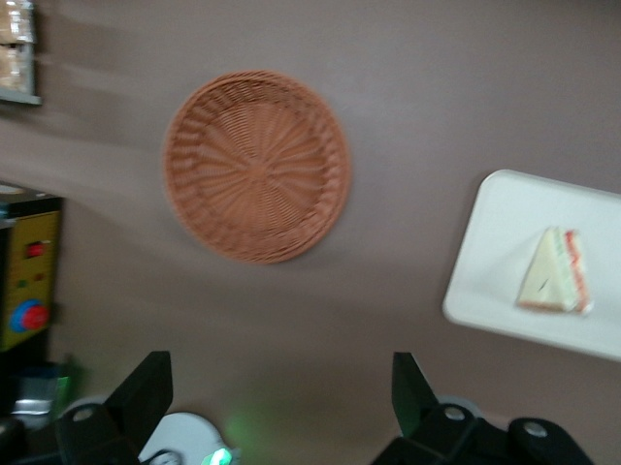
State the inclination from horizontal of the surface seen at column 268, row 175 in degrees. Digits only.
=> 2
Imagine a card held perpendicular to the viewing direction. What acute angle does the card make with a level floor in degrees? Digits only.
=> 12
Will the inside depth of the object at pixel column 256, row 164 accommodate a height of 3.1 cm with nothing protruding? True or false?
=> true
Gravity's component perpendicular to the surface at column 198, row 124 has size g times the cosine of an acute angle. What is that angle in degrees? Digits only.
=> 49
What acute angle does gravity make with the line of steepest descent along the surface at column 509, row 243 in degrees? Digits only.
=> 90
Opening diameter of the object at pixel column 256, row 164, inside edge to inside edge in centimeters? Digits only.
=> 26.9
